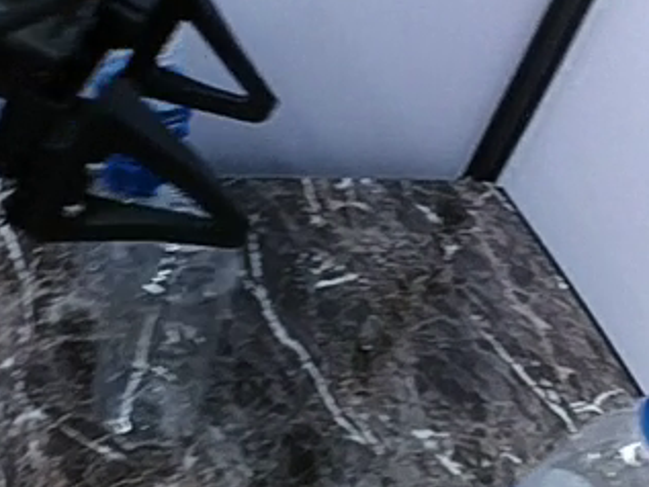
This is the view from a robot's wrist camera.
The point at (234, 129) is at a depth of 64.8 cm.
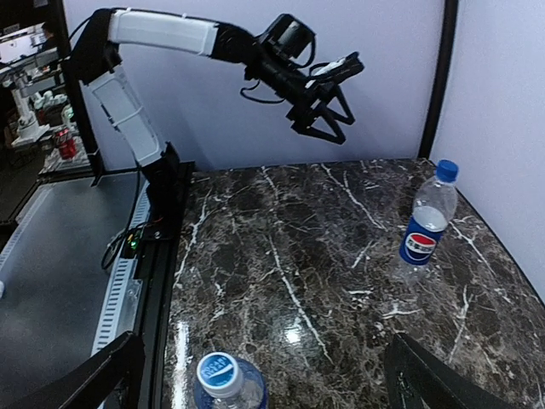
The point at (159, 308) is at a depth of 44.5 cm.
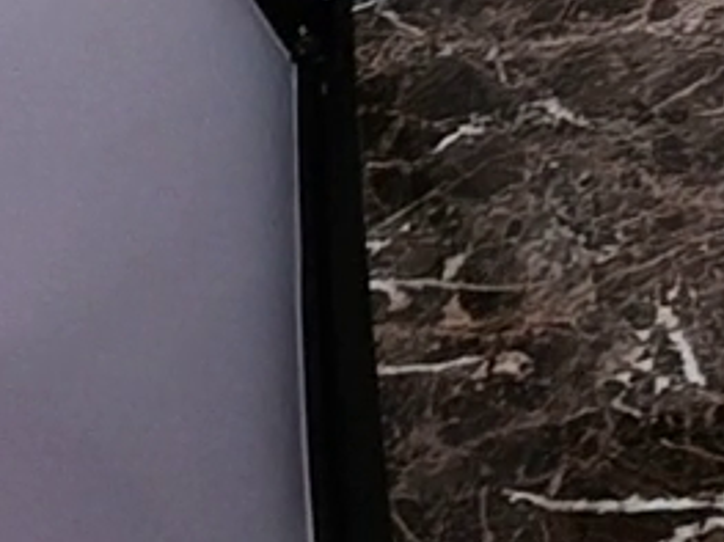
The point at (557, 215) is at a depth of 42.0 cm.
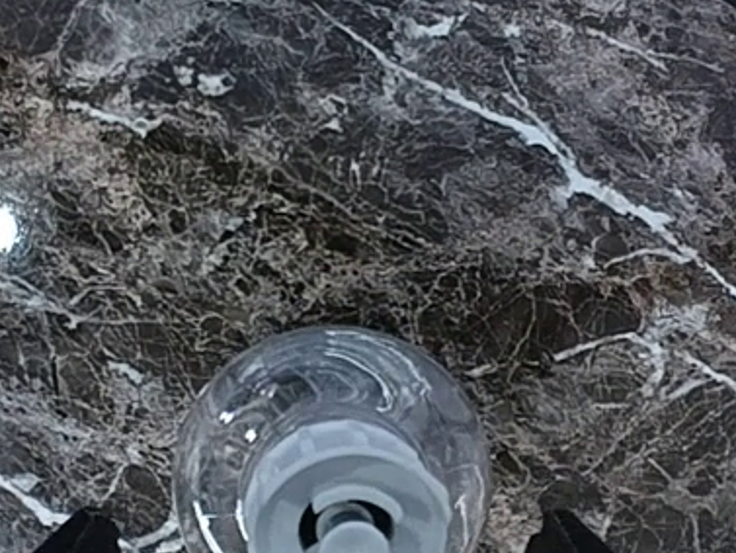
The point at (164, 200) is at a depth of 27.6 cm.
